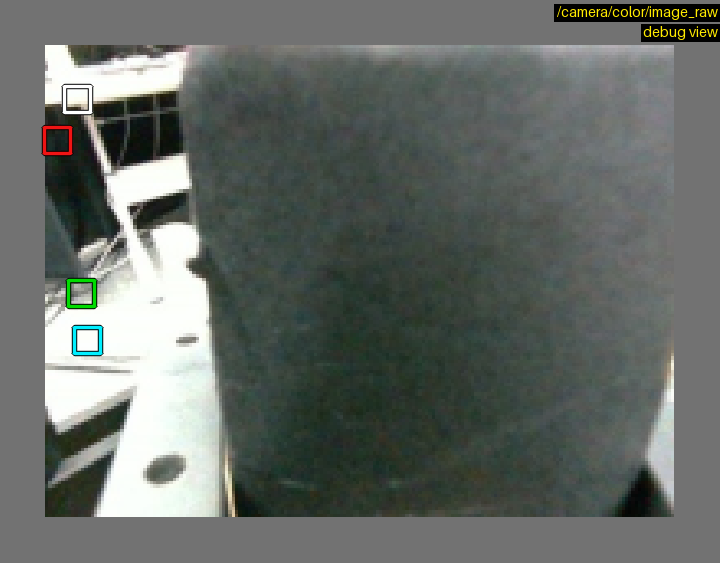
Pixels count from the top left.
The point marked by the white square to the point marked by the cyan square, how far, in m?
Straight line: 0.73 metres.
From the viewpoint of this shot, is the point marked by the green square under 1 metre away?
No
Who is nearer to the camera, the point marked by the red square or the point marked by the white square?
Looks like the point marked by the white square.
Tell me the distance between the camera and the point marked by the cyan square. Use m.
About 1.35 metres.
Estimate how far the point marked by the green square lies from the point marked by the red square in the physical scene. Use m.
roughly 0.55 metres
